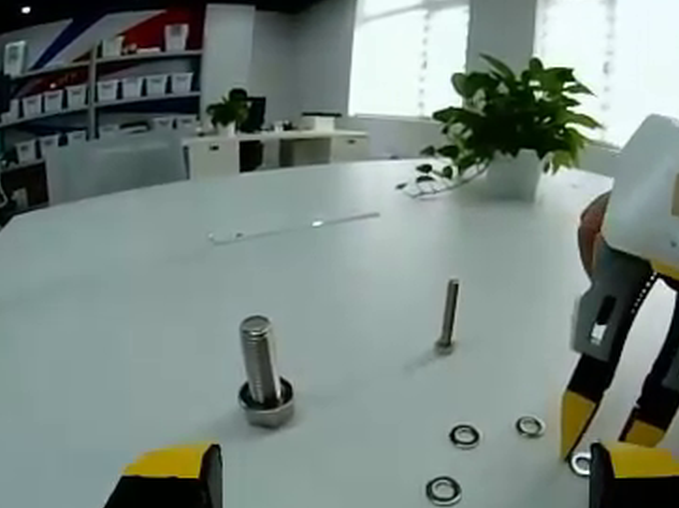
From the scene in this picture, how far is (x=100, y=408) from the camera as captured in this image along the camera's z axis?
0.231 meters

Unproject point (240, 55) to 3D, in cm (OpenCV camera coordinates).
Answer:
(-160.8, -306.7, 545.8)

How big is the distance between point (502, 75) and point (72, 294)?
95.4cm

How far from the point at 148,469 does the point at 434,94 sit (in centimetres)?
402.8

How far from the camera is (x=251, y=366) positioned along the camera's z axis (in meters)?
0.220

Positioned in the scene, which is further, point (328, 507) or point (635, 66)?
point (635, 66)

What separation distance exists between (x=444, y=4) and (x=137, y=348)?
13.493ft

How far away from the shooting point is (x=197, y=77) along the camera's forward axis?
5.208 m

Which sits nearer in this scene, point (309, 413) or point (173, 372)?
point (309, 413)

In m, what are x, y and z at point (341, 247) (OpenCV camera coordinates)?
(0.003, -0.009, 0.546)

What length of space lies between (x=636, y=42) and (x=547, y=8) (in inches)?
31.97

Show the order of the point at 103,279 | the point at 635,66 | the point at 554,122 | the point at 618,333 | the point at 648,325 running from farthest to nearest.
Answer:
the point at 635,66 > the point at 554,122 > the point at 103,279 > the point at 648,325 > the point at 618,333

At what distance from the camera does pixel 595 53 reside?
2102 mm

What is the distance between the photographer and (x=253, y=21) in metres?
5.386

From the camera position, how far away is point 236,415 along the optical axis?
9.32 inches

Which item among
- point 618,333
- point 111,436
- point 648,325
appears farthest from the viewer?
point 648,325

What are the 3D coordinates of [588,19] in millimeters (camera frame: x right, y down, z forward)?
(1710, -1759, 2076)

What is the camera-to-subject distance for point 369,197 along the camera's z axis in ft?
2.802

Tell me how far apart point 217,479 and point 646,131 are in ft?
0.649

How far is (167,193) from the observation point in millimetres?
942

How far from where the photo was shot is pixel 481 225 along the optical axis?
0.672m

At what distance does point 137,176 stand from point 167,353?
97.4cm

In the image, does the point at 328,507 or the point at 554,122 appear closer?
the point at 328,507
